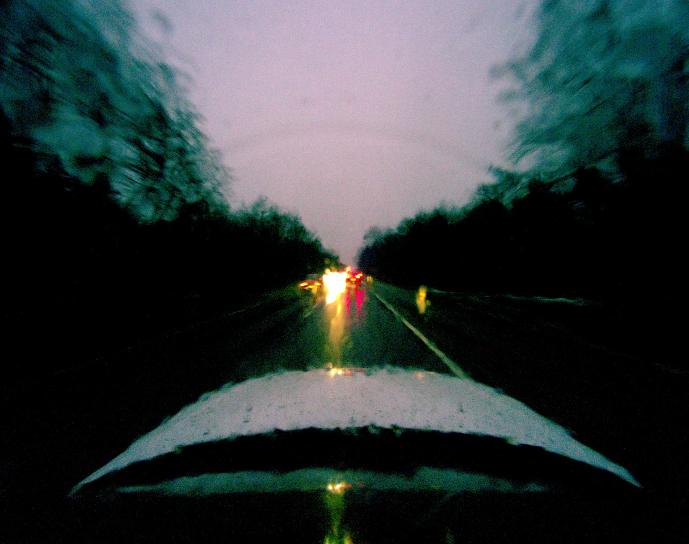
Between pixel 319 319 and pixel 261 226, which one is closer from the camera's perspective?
pixel 319 319

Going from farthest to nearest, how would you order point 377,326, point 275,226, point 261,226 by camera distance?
point 275,226, point 261,226, point 377,326

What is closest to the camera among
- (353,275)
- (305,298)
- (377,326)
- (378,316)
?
(377,326)

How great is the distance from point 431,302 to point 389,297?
6.62 m

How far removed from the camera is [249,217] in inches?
1627

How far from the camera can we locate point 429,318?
9.01 m

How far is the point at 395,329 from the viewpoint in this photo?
6.86 metres

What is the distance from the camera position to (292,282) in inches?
1740

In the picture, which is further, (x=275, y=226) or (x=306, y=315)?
(x=275, y=226)

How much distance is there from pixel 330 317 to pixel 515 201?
12.4 m

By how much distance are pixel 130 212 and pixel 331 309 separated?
39.9 ft

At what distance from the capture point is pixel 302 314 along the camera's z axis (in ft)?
30.6

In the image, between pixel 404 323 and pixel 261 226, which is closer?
pixel 404 323

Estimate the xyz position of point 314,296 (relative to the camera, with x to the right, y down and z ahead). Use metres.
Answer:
(-3.01, 2.24, 22.20)

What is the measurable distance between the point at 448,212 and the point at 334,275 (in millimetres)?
30726

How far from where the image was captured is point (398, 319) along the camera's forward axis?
852 cm

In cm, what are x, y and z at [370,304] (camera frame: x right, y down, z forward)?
(99, 158, 1199)

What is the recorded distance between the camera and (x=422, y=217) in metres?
30.4

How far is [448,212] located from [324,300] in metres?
14.8

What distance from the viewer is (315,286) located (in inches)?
872

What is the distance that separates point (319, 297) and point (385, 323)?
15400mm

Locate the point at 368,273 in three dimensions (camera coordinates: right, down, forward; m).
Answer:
(2.85, 0.48, 38.83)

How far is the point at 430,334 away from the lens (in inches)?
257
